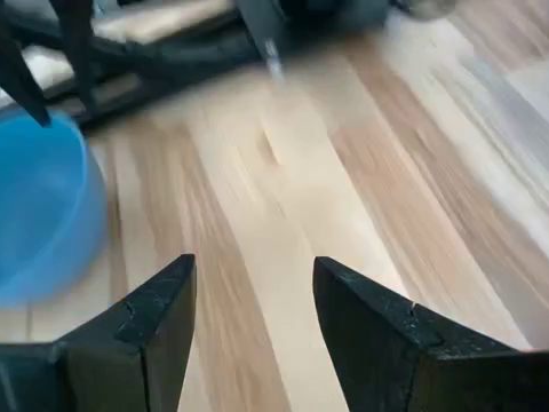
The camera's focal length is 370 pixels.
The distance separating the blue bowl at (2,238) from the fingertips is 11.6 inches.
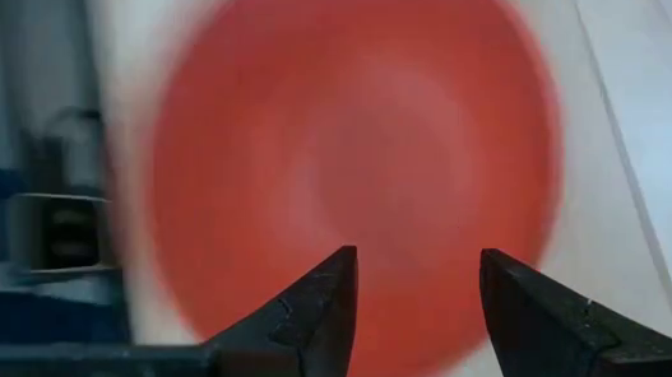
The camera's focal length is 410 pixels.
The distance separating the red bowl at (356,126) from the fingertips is 3.8 inches.
